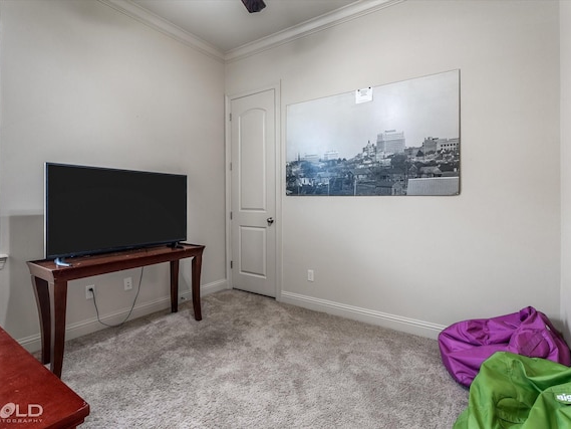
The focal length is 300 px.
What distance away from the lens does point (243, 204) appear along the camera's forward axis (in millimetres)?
3645

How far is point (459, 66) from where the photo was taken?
2.25 metres

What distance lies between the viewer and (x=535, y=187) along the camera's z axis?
201 cm

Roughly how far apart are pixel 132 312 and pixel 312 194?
6.75ft

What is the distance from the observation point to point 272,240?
3.40m

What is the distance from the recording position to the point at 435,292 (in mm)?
2408

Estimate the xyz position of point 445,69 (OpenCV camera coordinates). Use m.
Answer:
(1.25, -1.13, 2.31)

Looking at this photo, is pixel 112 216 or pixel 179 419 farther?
pixel 112 216

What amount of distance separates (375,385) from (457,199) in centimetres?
147

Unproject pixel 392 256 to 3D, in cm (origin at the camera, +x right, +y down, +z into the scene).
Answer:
(94, 37, 260)

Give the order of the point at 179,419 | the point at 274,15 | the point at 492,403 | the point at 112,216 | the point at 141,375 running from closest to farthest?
1. the point at 492,403
2. the point at 179,419
3. the point at 141,375
4. the point at 112,216
5. the point at 274,15

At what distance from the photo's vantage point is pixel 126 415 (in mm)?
1591

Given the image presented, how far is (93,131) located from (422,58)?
2791 millimetres

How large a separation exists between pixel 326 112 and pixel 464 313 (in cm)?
212

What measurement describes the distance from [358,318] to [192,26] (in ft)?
11.0

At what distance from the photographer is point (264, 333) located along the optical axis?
8.37ft

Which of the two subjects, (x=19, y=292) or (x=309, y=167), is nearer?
(x=19, y=292)

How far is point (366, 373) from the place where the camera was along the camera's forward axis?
1.93 meters

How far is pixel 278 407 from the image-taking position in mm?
1634

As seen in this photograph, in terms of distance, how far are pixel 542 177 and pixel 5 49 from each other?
377cm

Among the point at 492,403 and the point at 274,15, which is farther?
the point at 274,15

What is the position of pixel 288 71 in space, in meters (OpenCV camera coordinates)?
(0.04, -1.51, 3.20)

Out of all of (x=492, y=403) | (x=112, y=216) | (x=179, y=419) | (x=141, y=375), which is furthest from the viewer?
(x=112, y=216)
